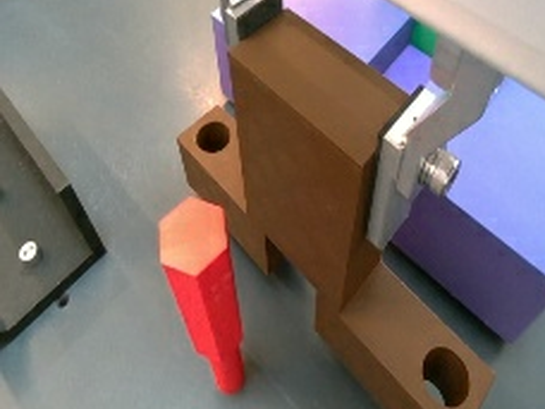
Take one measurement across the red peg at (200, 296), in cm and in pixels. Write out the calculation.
Real size ≈ 2.0 cm
Edges: (175, 300), (234, 292)
Size in the image = √((234 − 175)² + (300 − 292)²) = 60 px
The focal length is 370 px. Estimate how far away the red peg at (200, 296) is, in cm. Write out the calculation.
Distance = focal length × real size ÷ size in the image = 370 × 2.0 ÷ 60 = 12.3 cm
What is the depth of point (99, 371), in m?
0.195
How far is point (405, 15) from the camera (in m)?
0.248
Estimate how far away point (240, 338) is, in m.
0.157
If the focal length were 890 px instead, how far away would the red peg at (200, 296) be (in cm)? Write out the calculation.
Distance = focal length × real size ÷ size in the image = 890 × 2.0 ÷ 60 = 29.7 cm
